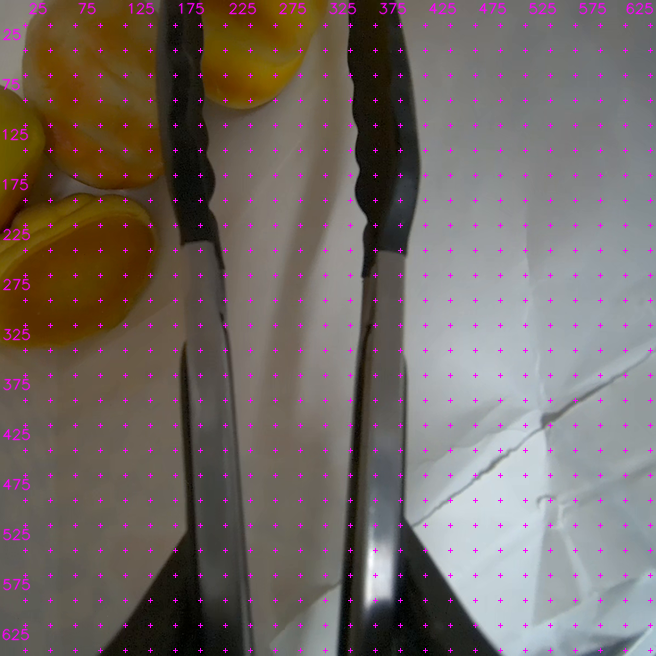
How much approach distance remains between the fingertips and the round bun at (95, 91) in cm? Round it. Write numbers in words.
Fifteen centimetres.
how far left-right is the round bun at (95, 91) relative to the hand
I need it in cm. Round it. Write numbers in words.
Nine centimetres to the left.
